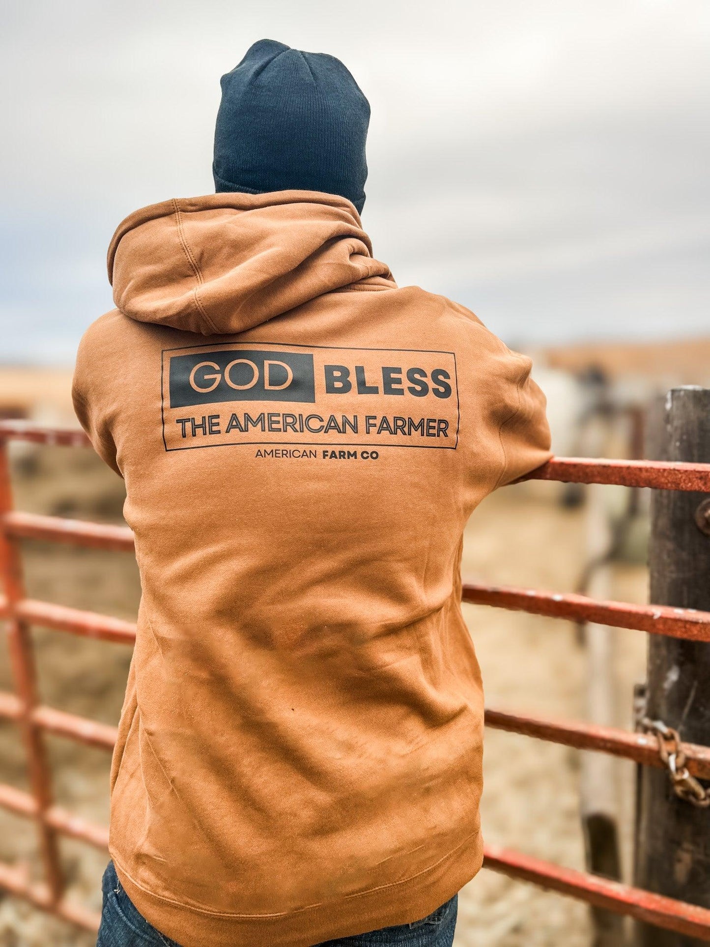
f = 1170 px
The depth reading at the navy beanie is 125.9 cm.
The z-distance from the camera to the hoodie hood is 116.8 cm.
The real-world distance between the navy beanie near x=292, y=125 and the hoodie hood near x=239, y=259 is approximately 19.1 cm.
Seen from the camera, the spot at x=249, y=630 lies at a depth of 116.0 cm.
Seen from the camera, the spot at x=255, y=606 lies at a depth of 115.0 cm.
